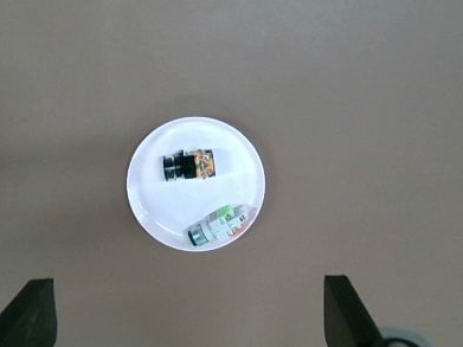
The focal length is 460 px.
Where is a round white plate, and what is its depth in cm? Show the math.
Position in the image: (165, 206)
Endpoints: (127, 183), (264, 183)
Span in pixels = 264 - 127 = 137 px
True span ≈ 18.5 cm
Distance = focal length · true span / span in pixels = 460 · 18.5 / 137 = 62.1 cm
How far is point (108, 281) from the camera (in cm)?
64.3
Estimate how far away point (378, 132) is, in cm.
62.6
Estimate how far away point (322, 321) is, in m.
0.657
